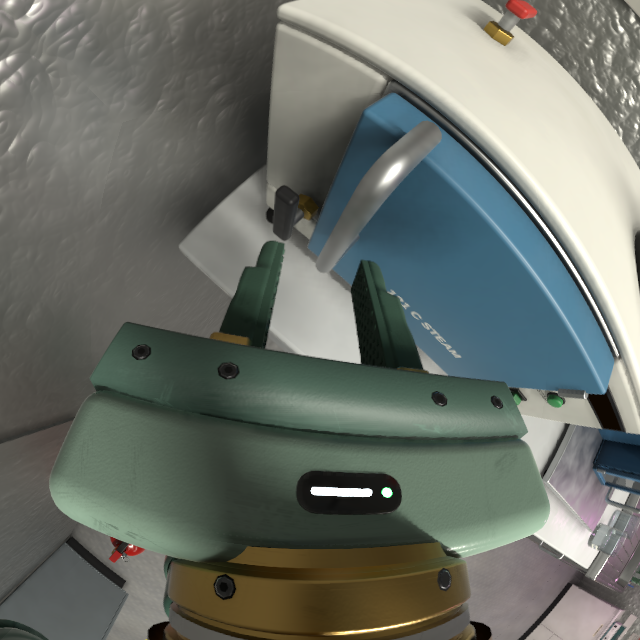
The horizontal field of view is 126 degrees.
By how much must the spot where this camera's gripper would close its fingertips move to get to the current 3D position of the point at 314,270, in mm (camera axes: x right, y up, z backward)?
(-6, 32, -197)

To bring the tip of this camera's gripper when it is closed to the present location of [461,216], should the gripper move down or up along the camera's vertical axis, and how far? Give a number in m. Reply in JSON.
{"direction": "up", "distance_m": 0.020}

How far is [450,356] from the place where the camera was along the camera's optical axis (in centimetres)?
25.0

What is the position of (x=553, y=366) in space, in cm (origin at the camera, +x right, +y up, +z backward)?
(14.9, -3.0, -14.3)

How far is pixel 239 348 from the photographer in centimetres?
6.5

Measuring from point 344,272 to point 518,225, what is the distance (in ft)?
0.565

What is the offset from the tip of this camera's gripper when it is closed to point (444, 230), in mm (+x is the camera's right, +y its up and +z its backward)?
(63, 18, 17)

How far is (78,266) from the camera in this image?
8.89 inches

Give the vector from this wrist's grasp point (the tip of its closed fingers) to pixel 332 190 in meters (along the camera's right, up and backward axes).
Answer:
(0.008, 0.054, -0.021)

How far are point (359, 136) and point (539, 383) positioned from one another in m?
0.201

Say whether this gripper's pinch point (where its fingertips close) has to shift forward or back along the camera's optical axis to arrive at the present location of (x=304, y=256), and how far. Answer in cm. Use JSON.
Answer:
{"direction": "forward", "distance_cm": 19.7}

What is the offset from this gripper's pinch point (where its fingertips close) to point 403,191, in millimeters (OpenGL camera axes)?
(42, 36, 19)

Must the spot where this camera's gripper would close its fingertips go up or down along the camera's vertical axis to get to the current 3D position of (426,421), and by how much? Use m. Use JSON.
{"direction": "down", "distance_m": 0.051}

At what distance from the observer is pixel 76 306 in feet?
0.854

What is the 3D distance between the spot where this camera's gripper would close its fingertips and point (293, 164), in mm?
132

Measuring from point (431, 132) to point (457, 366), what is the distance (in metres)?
0.223

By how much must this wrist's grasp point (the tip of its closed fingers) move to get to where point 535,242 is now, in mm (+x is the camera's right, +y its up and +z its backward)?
(105, 10, 39)

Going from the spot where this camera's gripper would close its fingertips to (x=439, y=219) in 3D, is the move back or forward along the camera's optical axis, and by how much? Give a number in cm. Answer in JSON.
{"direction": "back", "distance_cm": 2.0}

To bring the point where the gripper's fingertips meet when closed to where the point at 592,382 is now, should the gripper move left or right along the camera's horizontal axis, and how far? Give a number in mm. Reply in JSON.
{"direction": "right", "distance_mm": 166}

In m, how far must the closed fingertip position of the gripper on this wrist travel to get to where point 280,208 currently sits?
0.088
